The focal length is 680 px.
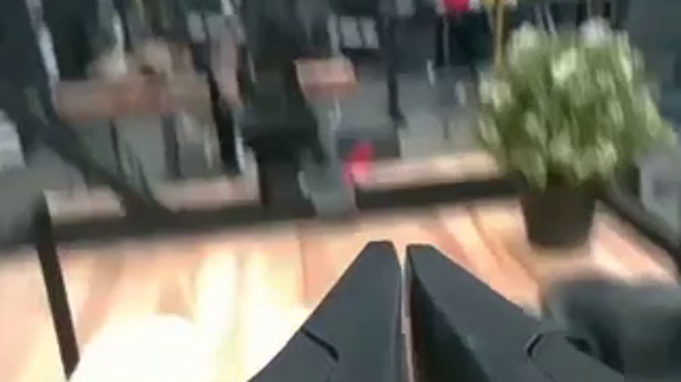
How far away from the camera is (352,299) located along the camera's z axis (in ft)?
0.279

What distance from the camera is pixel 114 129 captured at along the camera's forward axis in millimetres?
1834

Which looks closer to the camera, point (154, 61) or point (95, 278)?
point (95, 278)

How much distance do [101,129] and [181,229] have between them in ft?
3.704

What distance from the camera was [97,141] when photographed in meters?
1.845

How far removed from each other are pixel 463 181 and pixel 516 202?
70 millimetres

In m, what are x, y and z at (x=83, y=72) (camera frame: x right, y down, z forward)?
(-0.776, -0.360, 2.065)

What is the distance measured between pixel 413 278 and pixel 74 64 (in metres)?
2.329

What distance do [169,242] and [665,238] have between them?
1.765ft

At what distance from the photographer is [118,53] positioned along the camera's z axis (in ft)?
7.271

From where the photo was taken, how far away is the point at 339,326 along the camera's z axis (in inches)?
3.02

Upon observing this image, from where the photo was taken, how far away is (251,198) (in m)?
0.856

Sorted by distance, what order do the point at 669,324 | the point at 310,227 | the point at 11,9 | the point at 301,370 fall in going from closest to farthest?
1. the point at 301,370
2. the point at 669,324
3. the point at 310,227
4. the point at 11,9

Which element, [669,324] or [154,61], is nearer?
[669,324]

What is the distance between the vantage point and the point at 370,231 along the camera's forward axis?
0.786 meters

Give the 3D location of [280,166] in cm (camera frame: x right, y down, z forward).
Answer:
(-7.1, -2.9, 81.4)

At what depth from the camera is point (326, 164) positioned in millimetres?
867

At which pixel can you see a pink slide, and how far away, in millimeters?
(135,357), 427 millimeters
